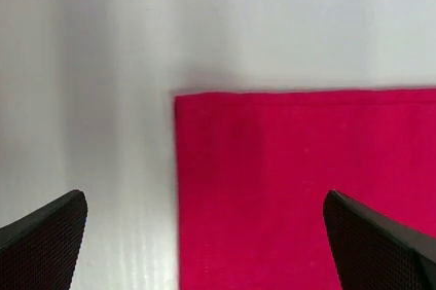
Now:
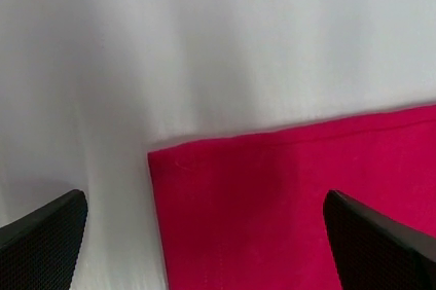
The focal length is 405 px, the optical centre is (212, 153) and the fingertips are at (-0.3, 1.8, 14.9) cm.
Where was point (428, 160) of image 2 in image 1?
[404, 137]
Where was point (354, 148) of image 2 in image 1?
[343, 117]
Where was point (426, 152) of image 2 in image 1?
[403, 129]
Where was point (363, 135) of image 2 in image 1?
[352, 107]
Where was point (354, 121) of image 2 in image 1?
[345, 94]
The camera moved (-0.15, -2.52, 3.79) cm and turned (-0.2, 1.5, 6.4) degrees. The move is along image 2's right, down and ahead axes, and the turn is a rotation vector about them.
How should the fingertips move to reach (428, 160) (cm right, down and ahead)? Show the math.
In image 1: (404, 137)
Lens distortion: small
Without the rotation = (404, 137) rotated by (0.2, -1.5, -6.4) degrees = (388, 115)
Parallax in y = 115 − 160 = -45 px
Pixels from centre = 115 − 153 = -38 px
Depth = (focal length × move down − pixels from centre × move ahead) ÷ parallax = (405 × (-2.52) − (-38) × 3.79) ÷ (-45) = (-1020.6 − (-144.02)) ÷ (-45) = -876.58 ÷ (-45) = 19.5 cm
Right of the camera = (x − centre x) × depth ÷ focal length = (428 − 212) × 19.5 ÷ 405 = 10.4 cm
Down from the camera = (y − centre y) × depth ÷ focal length = (160 − 153) × 19.5 ÷ 405 = 0.3 cm
Offset = (right, down, depth) − fingertips = (10.4, 0.3, 19.5) − (-0.3, 1.8, 14.9) = (10.7, -1.5, 4.6) cm
If I closed now, would that point be between the fingertips? no
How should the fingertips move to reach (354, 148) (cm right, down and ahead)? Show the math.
In image 1: (343, 117)
Lens distortion: small
Without the rotation = (343, 117) rotated by (0.2, -1.5, -6.4) degrees = (327, 102)
Parallax in y = 102 − 148 = -46 px
Pixels from centre = 102 − 153 = -51 px
Depth = (focal length × move down − pixels from centre × move ahead) ÷ parallax = (405 × (-2.52) − (-51) × 3.79) ÷ (-46) = (-1020.6 − (-193.29)) ÷ (-46) = -827.31 ÷ (-46) = 18.0 cm
Right of the camera = (x − centre x) × depth ÷ focal length = (354 − 212) × 18.0 ÷ 405 = 6.3 cm
Down from the camera = (y − centre y) × depth ÷ focal length = (148 − 153) × 18.0 ÷ 405 = -0.2 cm
Offset = (right, down, depth) − fingertips = (6.3, -0.2, 18.0) − (-0.3, 1.8, 14.9) = (6.6, -2.0, 3.1) cm
If I closed now, would that point be between the fingertips? no
